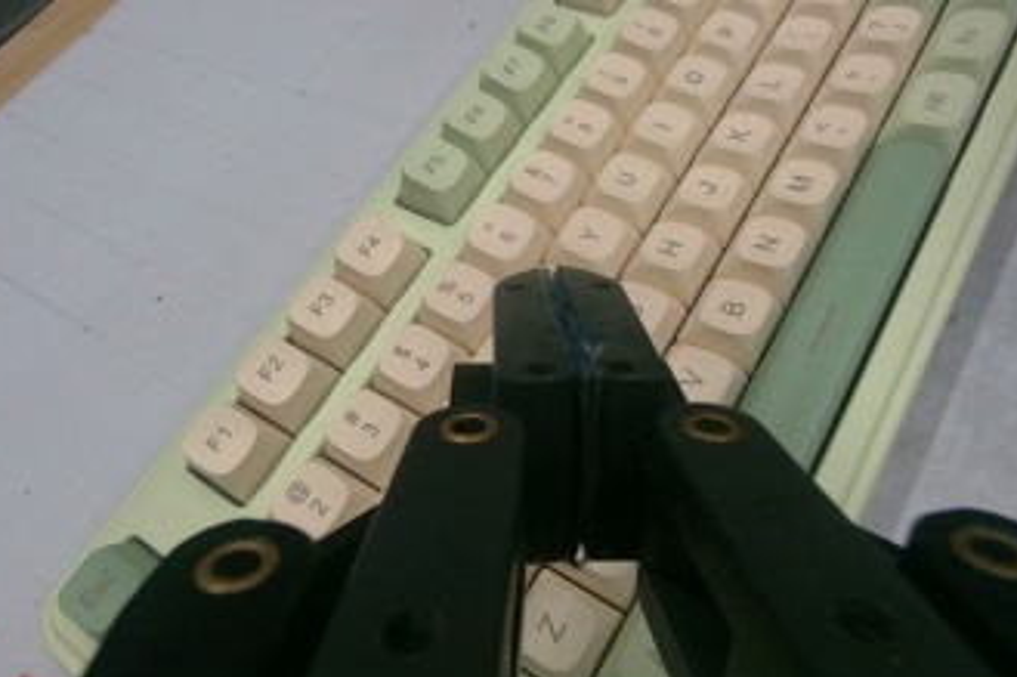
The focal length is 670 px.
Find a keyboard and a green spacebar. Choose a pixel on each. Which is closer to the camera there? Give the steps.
Keyboard: pixel (740, 153), depth ≈ 16.3 cm
Green spacebar: pixel (817, 347), depth ≈ 13.7 cm
Depths: 13.7 < 16.3
Answer: green spacebar
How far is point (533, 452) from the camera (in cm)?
8.7
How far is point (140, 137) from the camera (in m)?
0.276
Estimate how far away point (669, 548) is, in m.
0.081
